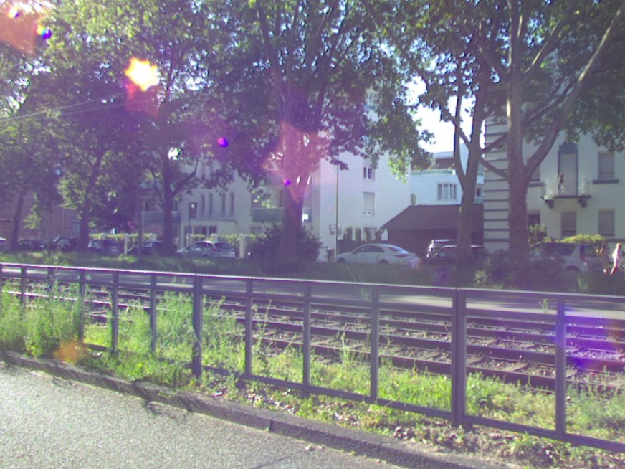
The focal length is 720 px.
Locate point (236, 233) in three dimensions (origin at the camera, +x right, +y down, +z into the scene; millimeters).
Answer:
(-6354, -115, 62003)

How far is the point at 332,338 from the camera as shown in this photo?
1115 cm

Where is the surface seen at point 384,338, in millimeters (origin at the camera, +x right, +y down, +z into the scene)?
(1242, 1708, 12072)

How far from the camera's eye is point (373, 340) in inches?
461

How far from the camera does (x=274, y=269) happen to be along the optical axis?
28385mm

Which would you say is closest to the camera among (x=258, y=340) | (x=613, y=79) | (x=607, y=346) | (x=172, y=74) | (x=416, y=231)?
(x=607, y=346)

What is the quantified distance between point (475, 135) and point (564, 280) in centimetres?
534

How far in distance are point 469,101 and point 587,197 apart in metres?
12.6

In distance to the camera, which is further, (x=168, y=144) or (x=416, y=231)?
(x=416, y=231)

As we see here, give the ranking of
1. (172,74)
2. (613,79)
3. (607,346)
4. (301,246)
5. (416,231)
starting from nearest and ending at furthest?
(607,346)
(613,79)
(301,246)
(172,74)
(416,231)

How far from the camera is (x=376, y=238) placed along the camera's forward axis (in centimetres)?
6058

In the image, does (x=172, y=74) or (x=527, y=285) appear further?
(x=172, y=74)

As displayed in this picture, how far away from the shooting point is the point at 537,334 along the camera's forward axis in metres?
12.1

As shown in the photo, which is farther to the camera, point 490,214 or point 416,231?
point 416,231

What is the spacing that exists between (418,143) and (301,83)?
8.57 meters

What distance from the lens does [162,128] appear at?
41255 millimetres

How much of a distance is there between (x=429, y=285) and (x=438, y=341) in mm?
12733

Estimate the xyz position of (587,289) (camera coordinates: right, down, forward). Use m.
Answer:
(7.60, 1.46, 19.37)

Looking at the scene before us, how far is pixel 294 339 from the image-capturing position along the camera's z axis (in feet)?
38.5

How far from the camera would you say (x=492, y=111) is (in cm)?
2877

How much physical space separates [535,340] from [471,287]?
39.0 feet

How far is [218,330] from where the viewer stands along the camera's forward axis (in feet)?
30.8

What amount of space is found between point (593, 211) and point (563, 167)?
10.4 feet
